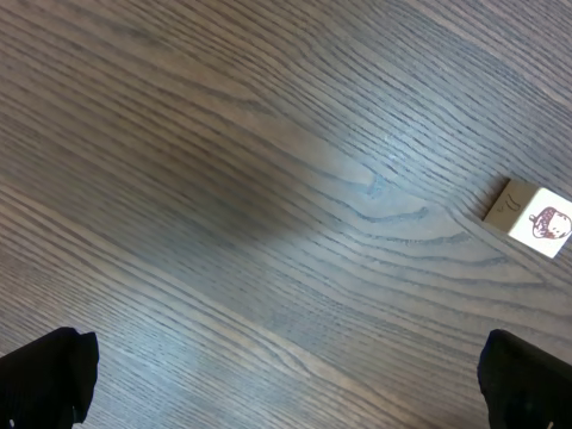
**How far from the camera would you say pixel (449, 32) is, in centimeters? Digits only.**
21.6

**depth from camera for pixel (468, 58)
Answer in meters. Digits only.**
0.220

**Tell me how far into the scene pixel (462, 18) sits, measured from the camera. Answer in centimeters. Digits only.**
21.5

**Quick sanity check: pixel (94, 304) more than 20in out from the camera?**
no

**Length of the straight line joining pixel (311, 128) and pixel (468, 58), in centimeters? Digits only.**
9.6

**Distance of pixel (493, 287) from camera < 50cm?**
yes

